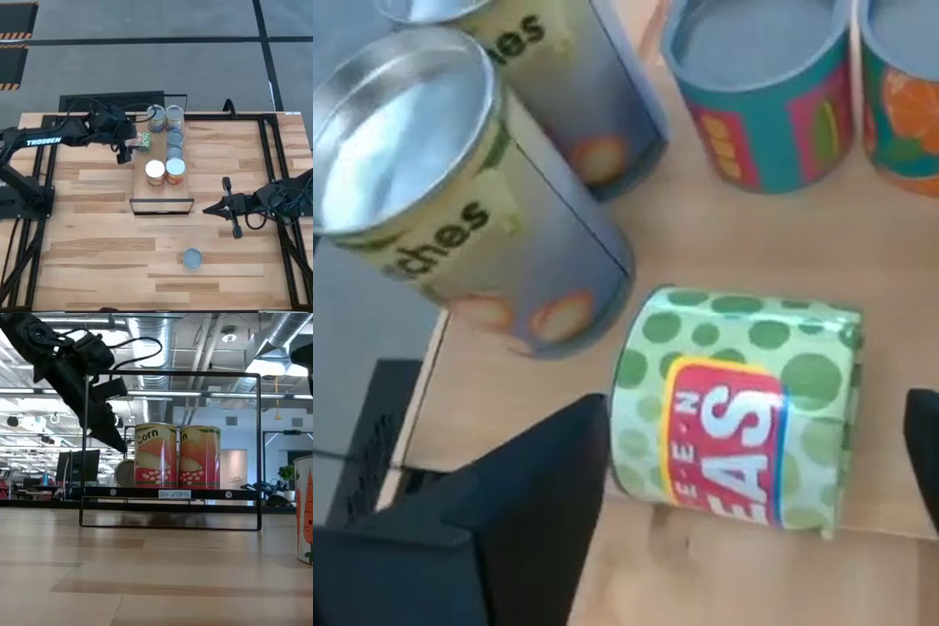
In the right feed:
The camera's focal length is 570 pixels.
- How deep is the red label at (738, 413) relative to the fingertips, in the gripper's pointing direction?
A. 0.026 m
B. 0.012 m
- A.
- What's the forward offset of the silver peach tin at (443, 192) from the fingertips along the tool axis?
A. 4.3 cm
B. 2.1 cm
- A.
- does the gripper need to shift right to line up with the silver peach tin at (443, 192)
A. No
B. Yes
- A.
